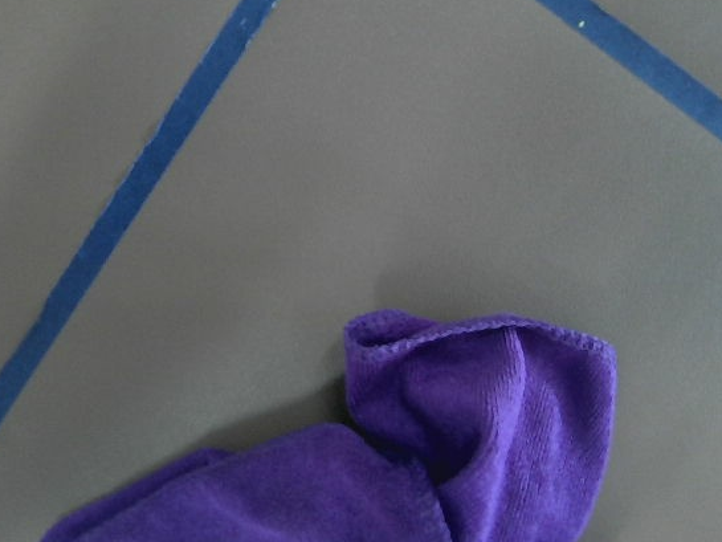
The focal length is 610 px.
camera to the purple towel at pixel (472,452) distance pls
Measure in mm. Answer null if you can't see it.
176

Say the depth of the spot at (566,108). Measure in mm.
198

